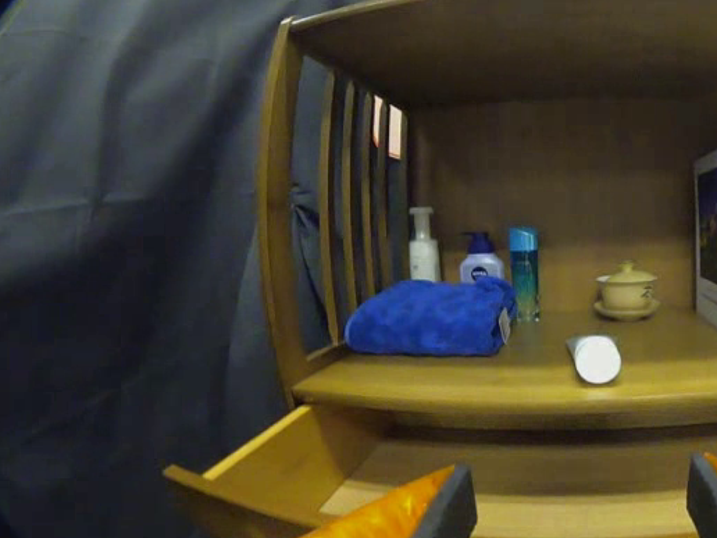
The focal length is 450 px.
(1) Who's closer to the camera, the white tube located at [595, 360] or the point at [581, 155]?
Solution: Should be the white tube located at [595, 360].
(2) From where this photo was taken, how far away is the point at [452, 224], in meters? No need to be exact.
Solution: 0.72 m or so.
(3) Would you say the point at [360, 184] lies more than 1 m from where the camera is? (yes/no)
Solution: No.
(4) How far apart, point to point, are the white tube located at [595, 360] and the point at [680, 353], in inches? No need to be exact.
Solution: ~5 in
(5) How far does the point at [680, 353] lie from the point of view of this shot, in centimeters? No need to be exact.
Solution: About 36 cm.
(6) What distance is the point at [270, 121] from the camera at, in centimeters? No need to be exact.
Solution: About 41 cm from the camera.
